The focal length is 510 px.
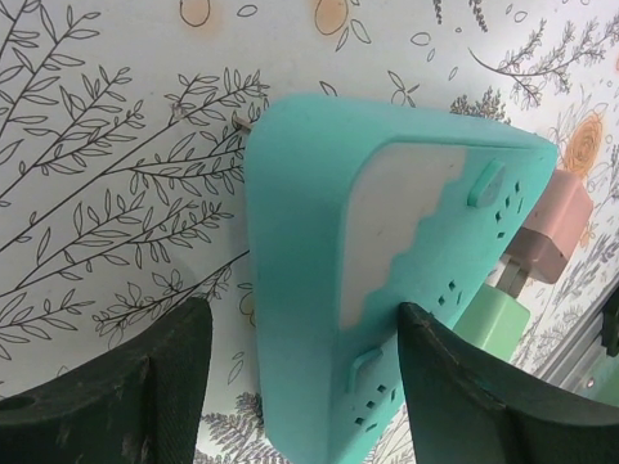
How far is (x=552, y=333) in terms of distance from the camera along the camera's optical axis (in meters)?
0.348

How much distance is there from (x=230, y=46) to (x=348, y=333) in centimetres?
7.9

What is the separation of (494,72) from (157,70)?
0.468ft

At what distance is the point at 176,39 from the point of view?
12.1cm

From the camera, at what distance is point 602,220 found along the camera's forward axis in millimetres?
336

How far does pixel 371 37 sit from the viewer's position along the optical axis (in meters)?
0.159

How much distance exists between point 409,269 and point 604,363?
0.410 m

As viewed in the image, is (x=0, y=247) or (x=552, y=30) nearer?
(x=0, y=247)

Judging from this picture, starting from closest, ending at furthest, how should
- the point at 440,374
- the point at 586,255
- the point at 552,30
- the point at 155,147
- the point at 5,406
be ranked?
the point at 5,406
the point at 440,374
the point at 155,147
the point at 552,30
the point at 586,255

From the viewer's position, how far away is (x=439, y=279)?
0.513 feet

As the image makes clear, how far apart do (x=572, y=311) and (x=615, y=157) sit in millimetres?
111

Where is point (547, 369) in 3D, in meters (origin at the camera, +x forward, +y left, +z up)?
(0.370, -0.175, -0.101)

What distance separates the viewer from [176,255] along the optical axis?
0.140 metres

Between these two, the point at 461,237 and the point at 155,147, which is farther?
the point at 461,237

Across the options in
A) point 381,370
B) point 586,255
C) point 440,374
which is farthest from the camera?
point 586,255

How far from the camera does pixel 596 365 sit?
0.441 meters

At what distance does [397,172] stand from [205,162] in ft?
0.180

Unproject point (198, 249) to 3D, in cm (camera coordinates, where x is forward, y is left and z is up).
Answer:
(14.4, 3.2, -0.5)

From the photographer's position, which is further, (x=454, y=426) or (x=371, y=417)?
(x=371, y=417)

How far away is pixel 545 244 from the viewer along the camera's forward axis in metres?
0.227

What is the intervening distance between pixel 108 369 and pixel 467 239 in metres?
0.114

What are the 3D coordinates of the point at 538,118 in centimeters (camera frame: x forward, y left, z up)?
(24.0, -10.7, 5.3)

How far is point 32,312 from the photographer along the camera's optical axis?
11.9 centimetres
